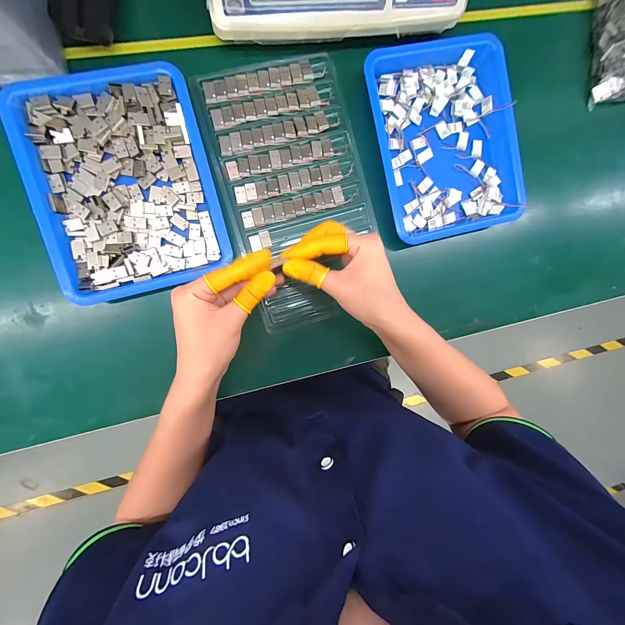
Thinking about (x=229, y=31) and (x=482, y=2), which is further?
(x=482, y=2)

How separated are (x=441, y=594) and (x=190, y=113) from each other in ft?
1.391

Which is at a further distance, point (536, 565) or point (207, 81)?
point (207, 81)

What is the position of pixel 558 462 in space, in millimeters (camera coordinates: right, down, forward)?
(207, 127, 234)

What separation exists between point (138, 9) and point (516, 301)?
0.574 m

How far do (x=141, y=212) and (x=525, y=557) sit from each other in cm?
42.5

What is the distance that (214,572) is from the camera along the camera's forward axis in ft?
0.553

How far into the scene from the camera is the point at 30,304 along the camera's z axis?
0.982ft

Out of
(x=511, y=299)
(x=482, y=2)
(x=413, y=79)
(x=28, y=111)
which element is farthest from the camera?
(x=482, y=2)

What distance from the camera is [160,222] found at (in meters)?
0.303

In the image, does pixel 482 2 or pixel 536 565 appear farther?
pixel 482 2

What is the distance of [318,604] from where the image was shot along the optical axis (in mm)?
131

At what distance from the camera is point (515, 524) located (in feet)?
0.605

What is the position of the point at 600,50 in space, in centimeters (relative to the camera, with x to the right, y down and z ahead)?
(37.2, -33.8, 35.8)

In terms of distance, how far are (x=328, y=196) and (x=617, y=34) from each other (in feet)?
1.408

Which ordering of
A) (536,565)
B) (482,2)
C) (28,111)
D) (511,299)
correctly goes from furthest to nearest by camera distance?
1. (482,2)
2. (511,299)
3. (28,111)
4. (536,565)

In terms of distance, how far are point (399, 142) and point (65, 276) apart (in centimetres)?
39.9

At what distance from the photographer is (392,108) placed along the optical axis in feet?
1.085

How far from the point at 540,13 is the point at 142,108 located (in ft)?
1.875

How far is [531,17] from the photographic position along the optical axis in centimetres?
41.7

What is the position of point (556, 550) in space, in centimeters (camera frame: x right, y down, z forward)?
(14.9, 14.6, 17.0)

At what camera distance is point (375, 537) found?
165mm

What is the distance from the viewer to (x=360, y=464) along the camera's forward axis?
0.686 ft
